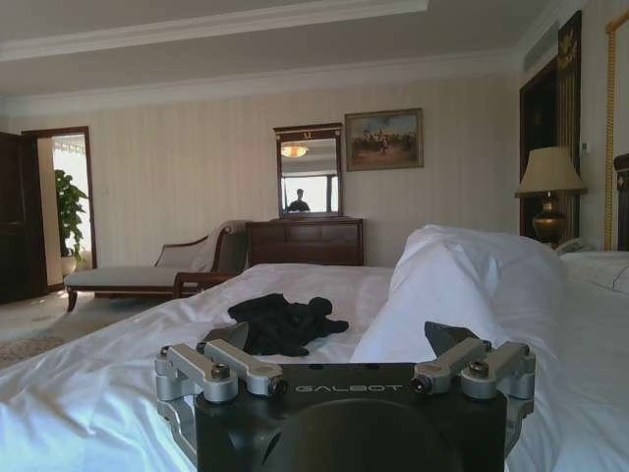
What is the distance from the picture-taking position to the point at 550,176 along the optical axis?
2504 mm

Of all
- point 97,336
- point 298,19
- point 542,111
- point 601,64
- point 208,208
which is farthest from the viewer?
point 208,208

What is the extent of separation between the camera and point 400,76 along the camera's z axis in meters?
3.951

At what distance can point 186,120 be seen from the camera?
4378 mm

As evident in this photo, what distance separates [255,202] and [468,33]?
2.628m

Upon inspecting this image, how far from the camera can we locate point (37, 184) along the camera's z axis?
15.593ft

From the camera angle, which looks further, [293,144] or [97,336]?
[293,144]

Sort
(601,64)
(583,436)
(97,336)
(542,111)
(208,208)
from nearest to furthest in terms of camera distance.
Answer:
(583,436) → (97,336) → (601,64) → (542,111) → (208,208)

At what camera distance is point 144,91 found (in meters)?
4.432

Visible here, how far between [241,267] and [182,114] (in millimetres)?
1887

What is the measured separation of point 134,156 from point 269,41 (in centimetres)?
218.2

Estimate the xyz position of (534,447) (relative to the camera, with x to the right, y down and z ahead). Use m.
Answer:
(0.313, 0.296, 0.549)

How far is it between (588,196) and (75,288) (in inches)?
179.96

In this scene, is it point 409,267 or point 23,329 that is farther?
point 23,329

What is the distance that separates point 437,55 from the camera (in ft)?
12.637

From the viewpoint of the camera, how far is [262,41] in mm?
3408

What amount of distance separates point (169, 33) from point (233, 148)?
51.75 inches

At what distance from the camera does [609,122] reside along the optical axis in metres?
2.290

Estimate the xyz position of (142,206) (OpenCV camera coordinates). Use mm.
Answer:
(-2028, -405, 4537)

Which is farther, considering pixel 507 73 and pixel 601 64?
pixel 507 73

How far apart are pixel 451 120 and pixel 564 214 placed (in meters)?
1.686

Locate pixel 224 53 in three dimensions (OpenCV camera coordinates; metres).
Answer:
(-0.852, -1.762, 3.610)

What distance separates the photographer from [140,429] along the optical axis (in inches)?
24.08
